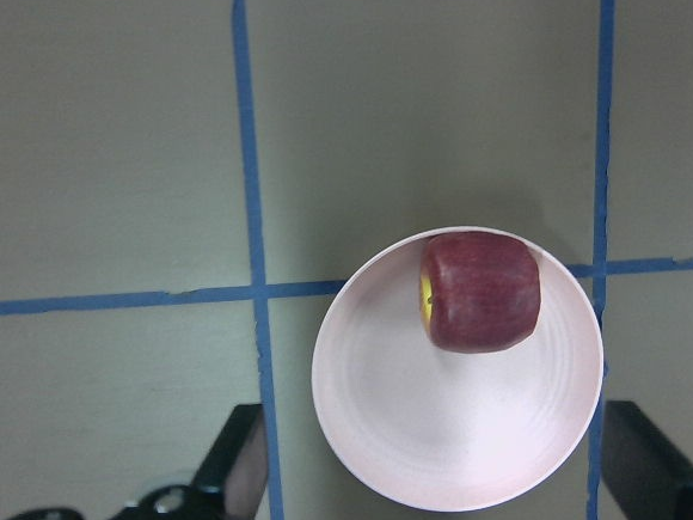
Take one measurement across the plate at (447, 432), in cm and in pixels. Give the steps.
True span ≈ 19.8 cm
Edge pixels: (312, 368), (602, 368)
Span in the image = 602 - 312 = 290 px
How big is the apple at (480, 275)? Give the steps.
True span ≈ 7.3 cm
Edge pixels: (480, 231), (480, 352)
Span in the image = 352 - 231 = 121 px
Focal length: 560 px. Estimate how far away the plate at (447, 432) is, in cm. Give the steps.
Depth = focal length × true span / span in the image = 560 × 19.8 / 290 = 38.2 cm
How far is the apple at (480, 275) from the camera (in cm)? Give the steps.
Depth = focal length × true span / span in the image = 560 × 7.3 / 121 = 33.8 cm
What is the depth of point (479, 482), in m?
0.404
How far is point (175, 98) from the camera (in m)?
0.363
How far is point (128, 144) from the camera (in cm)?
36.5
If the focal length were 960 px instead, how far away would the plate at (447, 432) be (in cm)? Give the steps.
Depth = focal length × true span / span in the image = 960 × 19.8 / 290 = 65.5 cm
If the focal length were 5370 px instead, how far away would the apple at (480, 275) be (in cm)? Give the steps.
Depth = focal length × true span / span in the image = 5370 × 7.3 / 121 = 324.0 cm
